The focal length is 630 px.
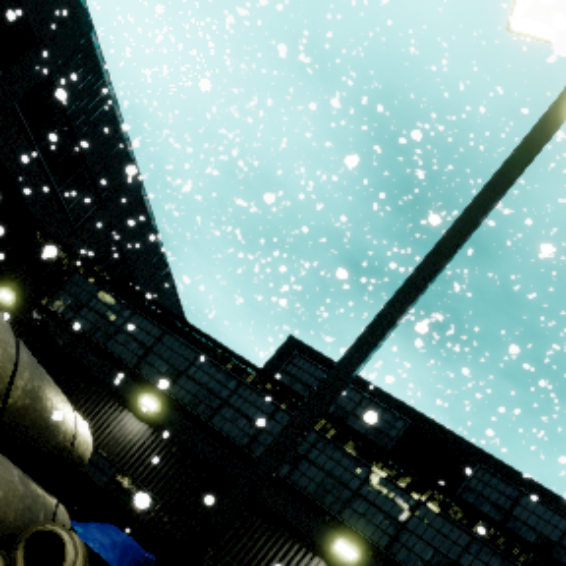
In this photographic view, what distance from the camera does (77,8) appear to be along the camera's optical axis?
23.1 meters

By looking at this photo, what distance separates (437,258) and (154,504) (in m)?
10.7

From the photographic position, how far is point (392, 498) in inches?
571

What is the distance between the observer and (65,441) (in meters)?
12.0

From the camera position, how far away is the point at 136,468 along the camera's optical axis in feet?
48.6

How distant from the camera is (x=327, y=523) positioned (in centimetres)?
1397

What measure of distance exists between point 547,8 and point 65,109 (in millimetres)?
26071

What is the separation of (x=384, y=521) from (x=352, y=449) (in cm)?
178

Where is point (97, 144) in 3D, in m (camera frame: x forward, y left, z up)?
(26.80, 8.01, 5.70)

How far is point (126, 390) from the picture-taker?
634 inches

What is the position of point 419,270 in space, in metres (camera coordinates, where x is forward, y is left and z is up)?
(6.44, -1.20, 0.05)

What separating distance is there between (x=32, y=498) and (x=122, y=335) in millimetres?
7136

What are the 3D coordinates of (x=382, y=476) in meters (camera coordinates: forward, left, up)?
(14.81, -2.18, -4.57)

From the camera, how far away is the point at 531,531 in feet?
55.6

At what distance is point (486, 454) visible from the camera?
59.1 feet

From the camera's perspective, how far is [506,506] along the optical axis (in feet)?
56.9
